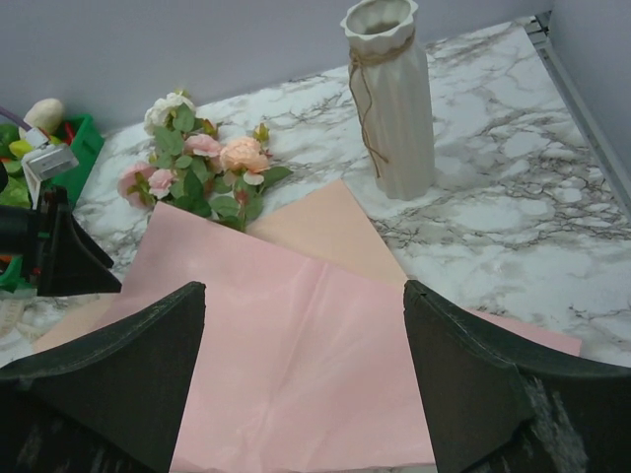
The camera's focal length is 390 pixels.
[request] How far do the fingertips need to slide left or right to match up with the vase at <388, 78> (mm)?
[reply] 75 millimetres to the right
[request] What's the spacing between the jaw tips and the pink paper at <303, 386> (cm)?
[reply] approx. 32.6 centimetres
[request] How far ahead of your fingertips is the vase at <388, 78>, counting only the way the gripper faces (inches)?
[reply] approx. 10.6 inches
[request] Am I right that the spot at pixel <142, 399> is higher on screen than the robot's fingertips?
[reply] no
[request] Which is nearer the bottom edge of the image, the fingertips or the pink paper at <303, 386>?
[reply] the pink paper at <303, 386>
